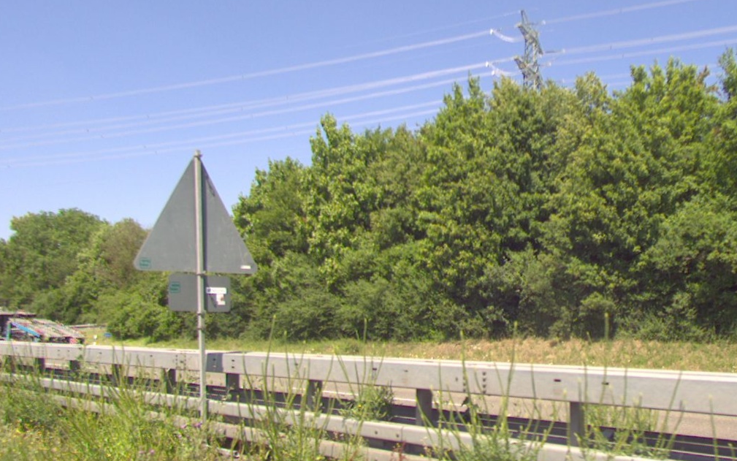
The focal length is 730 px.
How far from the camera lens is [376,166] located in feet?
140

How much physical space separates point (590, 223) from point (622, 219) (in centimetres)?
130

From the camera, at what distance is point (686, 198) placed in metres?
29.2

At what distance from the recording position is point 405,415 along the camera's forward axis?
39.6 feet

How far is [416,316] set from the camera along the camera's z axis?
121ft

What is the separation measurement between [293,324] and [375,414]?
105 feet

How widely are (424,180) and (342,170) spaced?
771cm

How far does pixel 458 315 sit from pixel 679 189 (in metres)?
11.9

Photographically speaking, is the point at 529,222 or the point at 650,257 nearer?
the point at 650,257

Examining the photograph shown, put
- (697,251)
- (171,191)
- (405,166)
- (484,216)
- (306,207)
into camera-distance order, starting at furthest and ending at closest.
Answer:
(306,207)
(405,166)
(484,216)
(697,251)
(171,191)

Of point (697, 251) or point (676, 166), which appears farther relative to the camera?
point (676, 166)

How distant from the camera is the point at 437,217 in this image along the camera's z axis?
3773cm

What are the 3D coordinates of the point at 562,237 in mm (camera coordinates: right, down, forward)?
(8118, 241, 29942)

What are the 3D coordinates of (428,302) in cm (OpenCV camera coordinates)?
(304, 351, 3622)

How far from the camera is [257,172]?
182 ft

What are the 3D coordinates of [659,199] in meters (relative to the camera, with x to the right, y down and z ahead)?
(11.48, -1.24, 27.82)

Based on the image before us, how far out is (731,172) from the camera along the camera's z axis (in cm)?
2847

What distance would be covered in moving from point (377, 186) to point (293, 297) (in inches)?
324

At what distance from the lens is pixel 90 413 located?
862cm

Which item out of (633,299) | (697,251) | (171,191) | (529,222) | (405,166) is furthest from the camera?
(405,166)

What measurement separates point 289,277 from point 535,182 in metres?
17.6

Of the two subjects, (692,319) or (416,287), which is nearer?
(692,319)

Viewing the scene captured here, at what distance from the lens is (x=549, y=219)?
1215 inches
